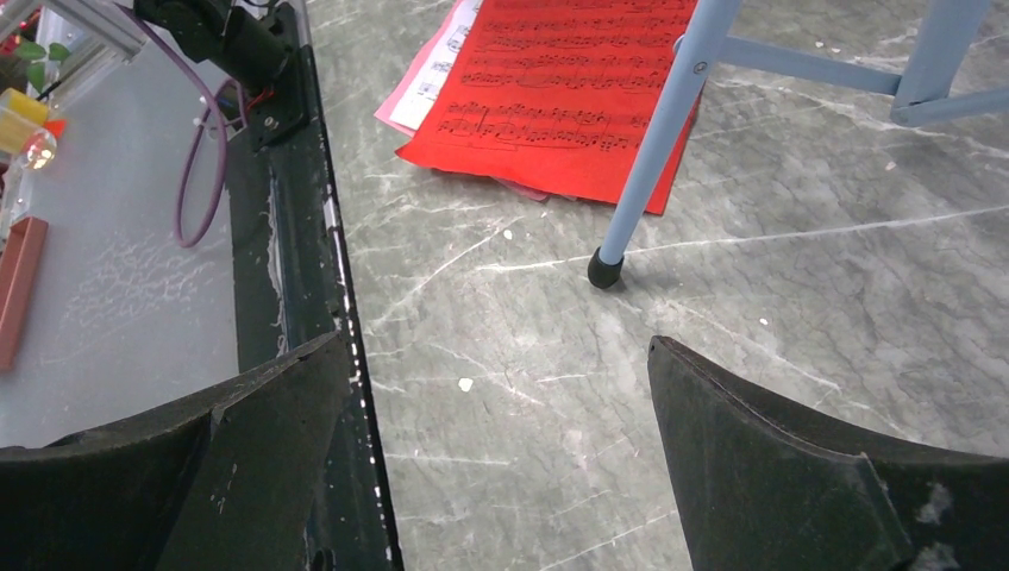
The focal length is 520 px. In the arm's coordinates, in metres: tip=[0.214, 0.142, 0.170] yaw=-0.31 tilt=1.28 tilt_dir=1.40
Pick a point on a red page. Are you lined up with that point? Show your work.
Red page: at (544, 106)
Going straight down, the gripper lands at: (626, 416)
Error right in the picture: about -0.041 m
Error up in the picture: about 0.224 m
Picture right, in the arm's axes = (cos(yaw), sin(yaw)) = (cos(-0.31), sin(-0.31)) = (0.952, -0.305)
Picture up, in the arm's axes = (-sin(yaw), cos(yaw)) = (0.305, 0.952)
Move = error right * picture right + error up * picture up = -0.041 * (0.952, -0.305) + 0.224 * (0.305, 0.952) = (0.029, 0.226) m
New position = tip + move = (0.214, 0.142) + (0.029, 0.226) = (0.243, 0.368) m
Distance to move = sqrt(0.029^2 + 0.226^2) = 0.228 m
Lined up (within 0.02 m)? 0.228 >= 0.02, so no
